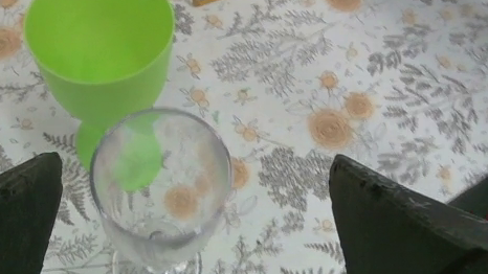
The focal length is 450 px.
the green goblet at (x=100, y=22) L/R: Left.
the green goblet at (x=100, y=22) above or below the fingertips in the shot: Above.
